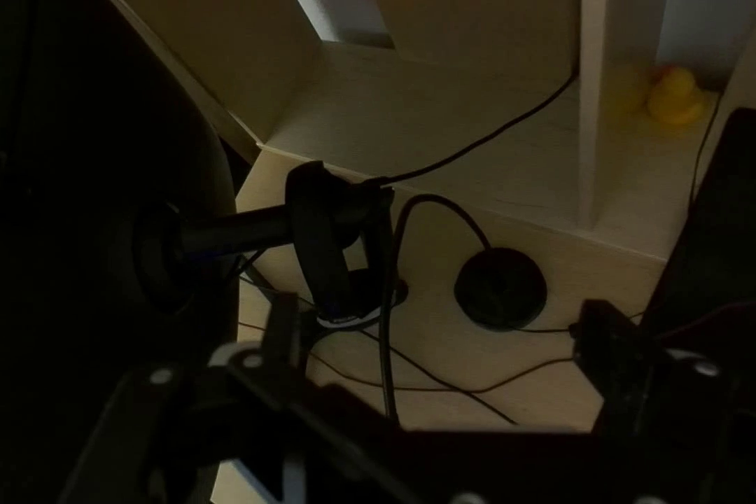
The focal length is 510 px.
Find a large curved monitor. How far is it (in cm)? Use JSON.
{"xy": [73, 176], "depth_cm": 46.6}
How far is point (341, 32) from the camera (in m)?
1.014
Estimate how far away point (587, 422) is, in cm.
63.7
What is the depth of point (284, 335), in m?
0.129
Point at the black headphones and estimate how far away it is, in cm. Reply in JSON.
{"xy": [322, 260], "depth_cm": 53.0}
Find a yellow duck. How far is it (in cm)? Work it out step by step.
Pixel: (676, 99)
Opposite edges: (657, 84), (700, 114)
Size in pixels = √((700 - 657)² + (114 - 84)²) = 52 px
Actual size ≈ 7.1 cm
Depth = focal length · actual size / size in pixels = 510 · 7.1 / 52 = 69.6 cm
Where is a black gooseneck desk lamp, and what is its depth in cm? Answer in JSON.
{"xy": [501, 289], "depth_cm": 71.6}
